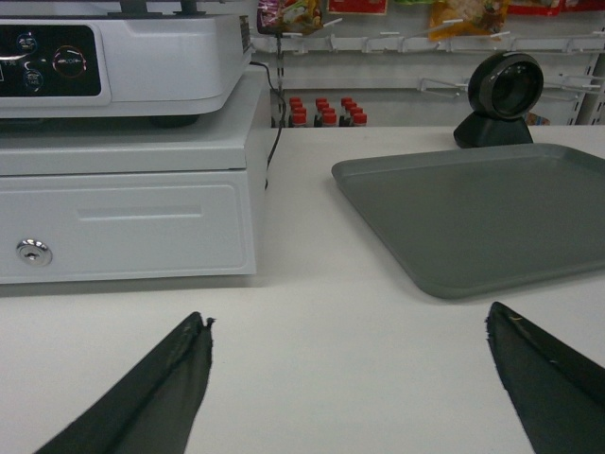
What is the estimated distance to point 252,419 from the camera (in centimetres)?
19.6

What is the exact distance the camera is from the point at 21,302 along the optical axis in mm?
272

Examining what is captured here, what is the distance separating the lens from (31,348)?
0.237m

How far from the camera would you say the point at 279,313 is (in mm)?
264

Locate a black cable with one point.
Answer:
(274,146)

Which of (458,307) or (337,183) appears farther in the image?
(337,183)

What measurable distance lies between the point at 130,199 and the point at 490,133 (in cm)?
48.7

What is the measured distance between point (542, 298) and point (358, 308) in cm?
13.6

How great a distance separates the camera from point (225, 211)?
25.1 centimetres

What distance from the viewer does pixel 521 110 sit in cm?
52.9

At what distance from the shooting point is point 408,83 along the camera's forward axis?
3.564ft

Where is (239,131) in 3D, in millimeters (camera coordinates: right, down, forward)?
(-46, -68, 255)

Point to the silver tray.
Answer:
(482, 213)

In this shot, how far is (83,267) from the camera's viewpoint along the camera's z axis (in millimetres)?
262

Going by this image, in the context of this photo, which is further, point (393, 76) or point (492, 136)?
point (393, 76)

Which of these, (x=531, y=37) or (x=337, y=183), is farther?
(x=531, y=37)

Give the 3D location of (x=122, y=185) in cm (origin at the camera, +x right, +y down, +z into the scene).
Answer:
(-11.5, -2.9, 23.5)

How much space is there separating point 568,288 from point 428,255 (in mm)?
106

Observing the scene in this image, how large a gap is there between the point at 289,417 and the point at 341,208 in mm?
249
